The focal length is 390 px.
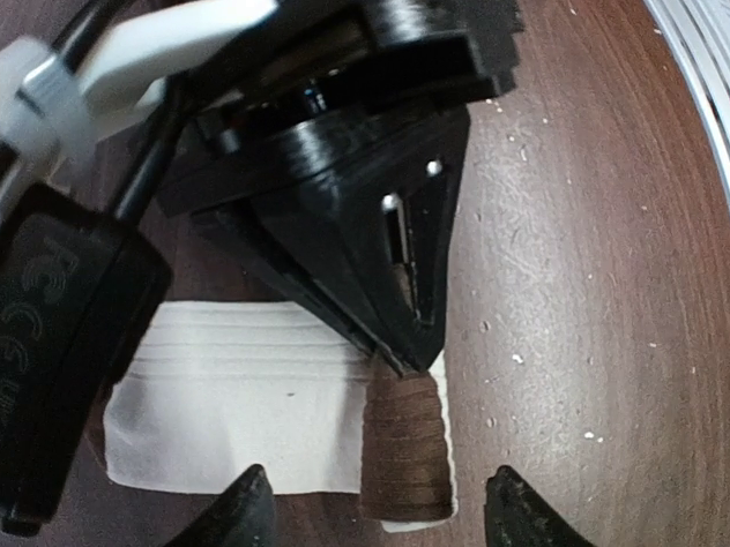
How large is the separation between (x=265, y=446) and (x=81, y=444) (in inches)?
3.73

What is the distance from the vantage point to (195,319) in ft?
0.470

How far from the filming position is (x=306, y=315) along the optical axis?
144mm

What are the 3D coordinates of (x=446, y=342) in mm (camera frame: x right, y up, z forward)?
(31, -26, 143)

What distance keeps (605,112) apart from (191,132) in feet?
0.605

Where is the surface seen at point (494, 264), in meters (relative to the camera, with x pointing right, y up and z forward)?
(0.051, 0.004, 0.147)

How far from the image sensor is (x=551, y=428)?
0.138 meters

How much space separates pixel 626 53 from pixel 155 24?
0.765ft

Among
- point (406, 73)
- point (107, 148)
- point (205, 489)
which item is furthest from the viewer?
point (107, 148)

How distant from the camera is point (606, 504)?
132 mm

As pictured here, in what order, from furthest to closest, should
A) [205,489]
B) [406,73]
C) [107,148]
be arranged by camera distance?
[107,148]
[205,489]
[406,73]

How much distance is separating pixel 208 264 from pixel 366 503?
10.6 cm

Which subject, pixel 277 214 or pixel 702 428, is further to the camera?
pixel 702 428

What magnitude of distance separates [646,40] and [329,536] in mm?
314

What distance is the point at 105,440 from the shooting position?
0.137 m

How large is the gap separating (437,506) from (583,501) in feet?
0.295

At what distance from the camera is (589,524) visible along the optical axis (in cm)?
13.1

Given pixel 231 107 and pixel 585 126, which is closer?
pixel 231 107

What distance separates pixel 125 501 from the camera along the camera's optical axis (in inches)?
5.23

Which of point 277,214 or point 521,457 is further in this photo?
point 521,457

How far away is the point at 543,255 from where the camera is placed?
0.484 ft

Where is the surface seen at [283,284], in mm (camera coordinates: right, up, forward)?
(-22, -3, 103)

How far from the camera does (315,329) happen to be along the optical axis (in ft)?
0.469
